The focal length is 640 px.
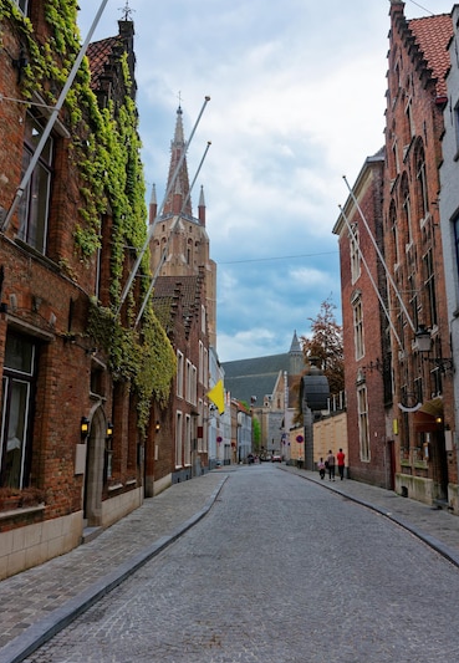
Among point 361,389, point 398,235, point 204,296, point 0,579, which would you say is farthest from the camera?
point 204,296

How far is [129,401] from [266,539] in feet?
19.7

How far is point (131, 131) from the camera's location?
1521 cm

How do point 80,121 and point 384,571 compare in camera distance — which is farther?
point 80,121

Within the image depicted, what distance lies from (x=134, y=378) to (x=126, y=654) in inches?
431

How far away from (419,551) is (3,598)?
6399 mm

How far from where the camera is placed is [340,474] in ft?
99.2

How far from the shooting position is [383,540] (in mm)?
11378

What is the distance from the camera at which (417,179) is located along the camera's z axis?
1899cm

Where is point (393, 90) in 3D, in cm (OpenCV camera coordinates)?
(583, -858, 2252)

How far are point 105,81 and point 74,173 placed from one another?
3.34 meters

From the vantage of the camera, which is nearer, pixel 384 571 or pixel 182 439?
pixel 384 571

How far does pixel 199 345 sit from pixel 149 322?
1831 centimetres

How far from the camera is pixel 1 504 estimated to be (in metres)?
7.99

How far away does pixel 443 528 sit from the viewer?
41.4ft

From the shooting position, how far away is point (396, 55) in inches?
869

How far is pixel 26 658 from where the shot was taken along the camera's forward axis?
5.21 m

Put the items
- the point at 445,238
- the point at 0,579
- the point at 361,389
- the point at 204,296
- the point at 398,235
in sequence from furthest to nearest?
the point at 204,296, the point at 361,389, the point at 398,235, the point at 445,238, the point at 0,579

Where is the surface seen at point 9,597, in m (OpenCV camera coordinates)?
(-2.31, 2.79, 6.91)

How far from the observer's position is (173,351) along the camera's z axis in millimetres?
25200

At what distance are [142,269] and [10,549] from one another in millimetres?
10054

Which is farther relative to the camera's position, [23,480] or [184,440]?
[184,440]

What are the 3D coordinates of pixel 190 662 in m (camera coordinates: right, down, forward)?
(-0.29, 2.54, 5.05)
